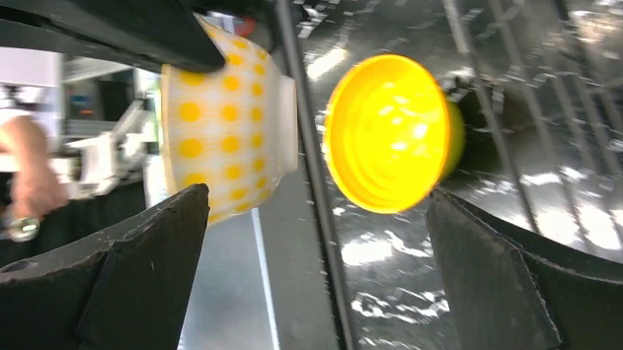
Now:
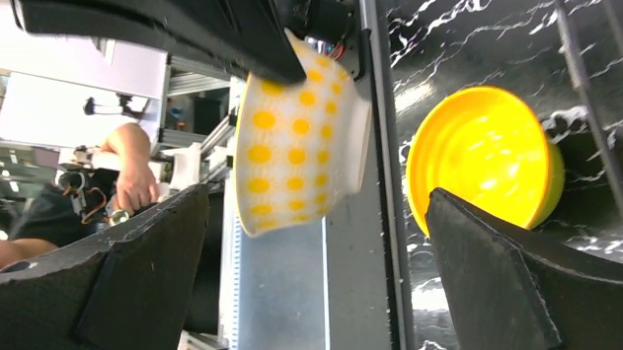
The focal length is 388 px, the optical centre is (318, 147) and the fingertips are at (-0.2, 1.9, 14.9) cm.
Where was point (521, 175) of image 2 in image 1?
[426, 134]
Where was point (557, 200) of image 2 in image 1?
[461, 152]
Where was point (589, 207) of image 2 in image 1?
[484, 155]
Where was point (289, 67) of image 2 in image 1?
[207, 54]
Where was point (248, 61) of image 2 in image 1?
[161, 53]
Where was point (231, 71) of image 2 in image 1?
[142, 64]
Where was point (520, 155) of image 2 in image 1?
[424, 117]
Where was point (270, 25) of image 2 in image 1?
[177, 10]
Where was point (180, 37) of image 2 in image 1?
[76, 34]
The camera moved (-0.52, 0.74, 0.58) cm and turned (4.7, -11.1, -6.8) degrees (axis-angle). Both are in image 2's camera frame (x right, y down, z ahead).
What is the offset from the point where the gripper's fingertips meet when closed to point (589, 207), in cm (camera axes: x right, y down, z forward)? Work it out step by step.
Same point in image 1: (484, 155)
Lens distortion: small, but the shift is too small to rely on once the turn is undone
Estimated depth ≈ 27.8 cm
Right of the camera ≈ 19.7 cm
Down from the camera ≈ 4.4 cm
Offset = (right, down, depth) − fingertips = (19.7, 4.4, 27.8) − (-0.2, 1.9, 14.9) = (19.9, 2.5, 12.9) cm
Is that point where the fingertips would close? no
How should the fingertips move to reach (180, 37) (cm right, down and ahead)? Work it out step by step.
Same point in image 1: (76, 34)
Lens distortion: small
Corrected for the turn = (76, 34) rotated by (-4.7, 11.1, 6.8) degrees = (185, 56)
Disparity in y = 56 − 37 = 19 px
Pixels from centre = 56 − 147 = -91 px
Depth = (focal length × move down − pixels from centre × move ahead) / disparity = (388 × 0.74 − (-91) × 0.58) / 19 = (287.12 − (-52.78)) / 19 = 339.9 / 19 = 17.9 cm
Right of the camera = (x − centre x) × depth / focal length = (180 − 318) × 17.9 / 388 = -6.4 cm
Down from the camera = (y − centre y) × depth / focal length = (37 − 147) × 17.9 / 388 = -5.1 cm
Offset = (right, down, depth) − fingertips = (-6.4, -5.1, 17.9) − (-0.2, 1.9, 14.9) = (-6.2, -7.0, 3.0) cm
Is that point where the fingertips would close? no
